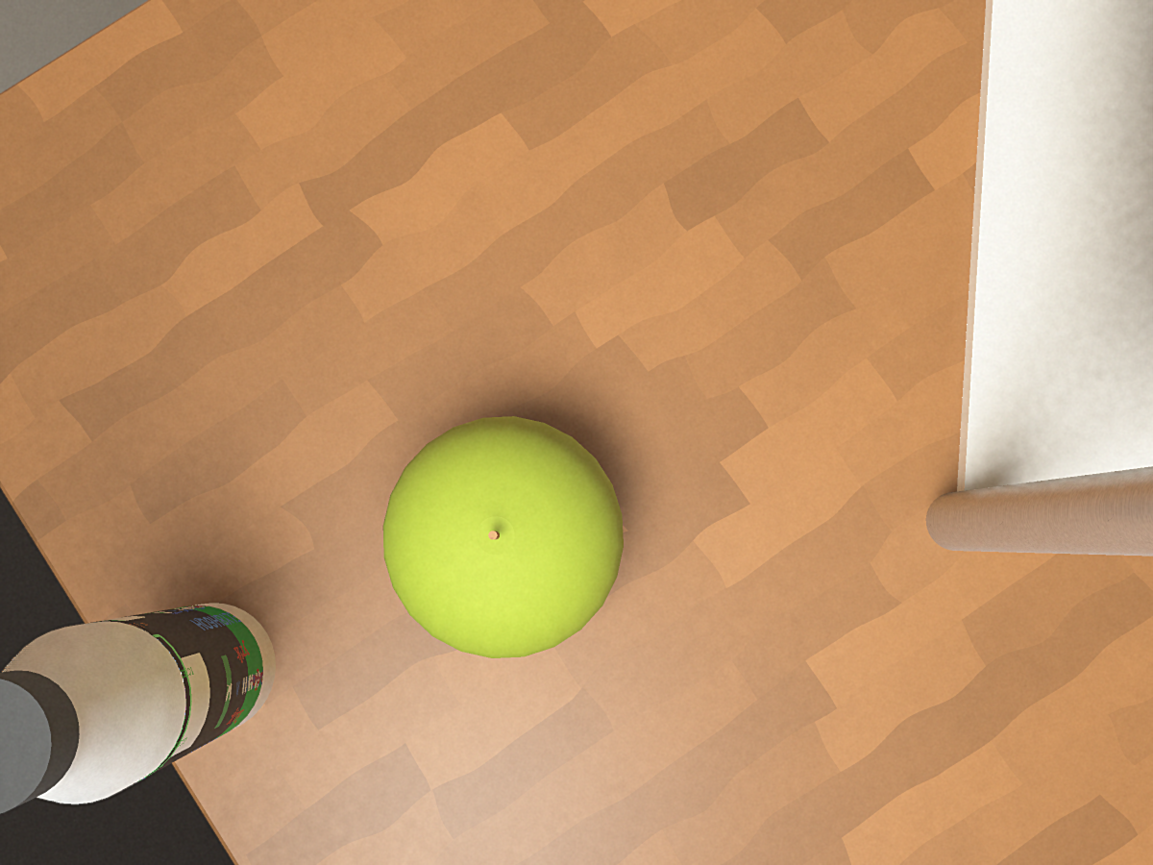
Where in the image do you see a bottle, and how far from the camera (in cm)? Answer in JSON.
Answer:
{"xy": [126, 699], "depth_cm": 26.0}

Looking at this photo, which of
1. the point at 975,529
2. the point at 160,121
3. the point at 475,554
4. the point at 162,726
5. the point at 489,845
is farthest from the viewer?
the point at 160,121

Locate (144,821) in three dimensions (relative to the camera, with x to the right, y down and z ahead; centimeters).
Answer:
(-26.2, 23.5, 62.9)

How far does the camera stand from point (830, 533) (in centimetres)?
37.6

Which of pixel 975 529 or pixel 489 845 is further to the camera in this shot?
pixel 489 845

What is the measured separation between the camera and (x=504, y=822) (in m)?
0.366

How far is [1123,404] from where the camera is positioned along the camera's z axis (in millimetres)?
373

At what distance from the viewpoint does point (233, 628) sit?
0.345m

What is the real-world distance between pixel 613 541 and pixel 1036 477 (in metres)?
0.161

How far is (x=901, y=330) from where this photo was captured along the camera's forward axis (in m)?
0.384

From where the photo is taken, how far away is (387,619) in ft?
1.223

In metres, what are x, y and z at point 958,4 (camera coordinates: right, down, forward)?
(0.146, -0.164, 0.397)

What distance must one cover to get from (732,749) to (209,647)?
0.181 m

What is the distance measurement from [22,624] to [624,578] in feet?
1.481

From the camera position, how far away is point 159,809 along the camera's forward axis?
65.2 centimetres

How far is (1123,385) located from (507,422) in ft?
0.735

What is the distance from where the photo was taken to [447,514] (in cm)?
30.7

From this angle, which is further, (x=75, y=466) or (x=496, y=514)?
(x=75, y=466)
